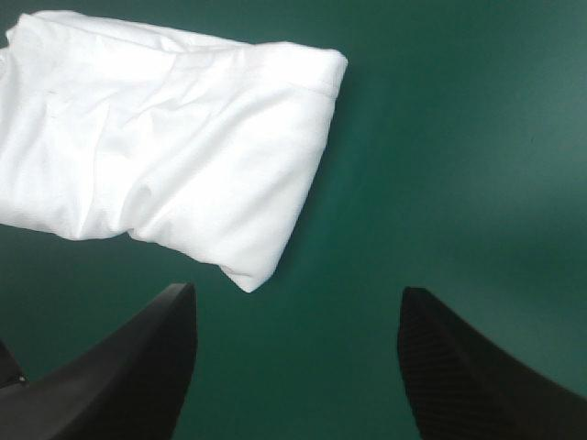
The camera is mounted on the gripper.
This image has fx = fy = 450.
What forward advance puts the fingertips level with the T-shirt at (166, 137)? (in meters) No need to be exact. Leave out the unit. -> 0.16
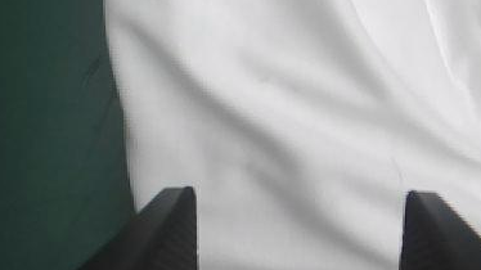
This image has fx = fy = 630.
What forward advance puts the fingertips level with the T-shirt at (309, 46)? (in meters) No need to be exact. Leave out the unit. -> 0.15
